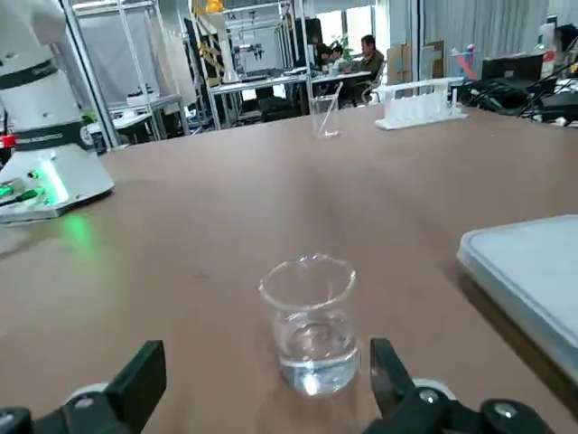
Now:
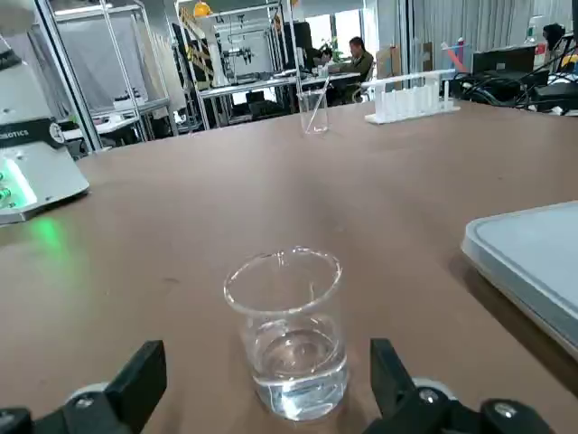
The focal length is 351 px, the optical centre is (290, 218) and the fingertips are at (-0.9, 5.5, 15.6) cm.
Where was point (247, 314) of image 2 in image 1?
[277, 308]
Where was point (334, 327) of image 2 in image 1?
[347, 322]
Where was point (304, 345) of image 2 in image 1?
[321, 335]
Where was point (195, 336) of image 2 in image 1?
[224, 326]
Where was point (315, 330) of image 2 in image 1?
[330, 323]
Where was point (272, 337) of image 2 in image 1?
[295, 327]
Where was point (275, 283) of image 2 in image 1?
[300, 284]
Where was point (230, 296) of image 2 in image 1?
[266, 293]
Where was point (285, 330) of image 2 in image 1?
[306, 322]
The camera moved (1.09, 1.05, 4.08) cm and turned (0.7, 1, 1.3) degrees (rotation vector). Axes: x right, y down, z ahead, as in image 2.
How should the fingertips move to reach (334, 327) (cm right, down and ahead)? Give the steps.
Same point in image 1: (347, 322)
Lens distortion: small
Corrected for the turn = (347, 322) rotated by (-0.7, -1, -1.3) degrees = (343, 325)
Parallax in x = 343 − 334 = 9 px, too small to triangulate
Depth ≈ 21.1 cm
Right of the camera = (x − centre x) × depth / focal length = (334 − 290) × 21.1 / 351 = 2.6 cm
Down from the camera = (y − centre y) × depth / focal length = (327 − 218) × 21.1 / 351 = 6.6 cm
Offset = (right, down, depth) − fingertips = (2.6, 6.6, 21.1) − (-0.9, 5.5, 15.6) = (3.5, 1.1, 5.5) cm
Between the fingers? no
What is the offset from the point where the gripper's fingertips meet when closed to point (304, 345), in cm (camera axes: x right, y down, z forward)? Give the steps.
Same point in image 1: (321, 335)
Lens distortion: small
Corrected for the turn = (321, 335) rotated by (-0.7, -1, -1.3) degrees = (318, 339)
Parallax in x = 318 − 304 = 14 px
Pixels from centre = 318 − 290 = 28 px
Depth = (focal length × move right − pixels from centre × move ahead) / parallax = (351 × 1.09 − 28 × 4.08) / 14 = (382.59 − 114.24) / 14 = 268.35 / 14 = 19.2 cm
Right of the camera = (x − centre x) × depth / focal length = (304 − 290) × 19.2 / 351 = 0.8 cm
Down from the camera = (y − centre y) × depth / focal length = (345 − 218) × 19.2 / 351 = 6.9 cm
Offset = (right, down, depth) − fingertips = (0.8, 6.9, 19.2) − (-0.9, 5.5, 15.6) = (1.7, 1.4, 3.6) cm
Between the fingers? no
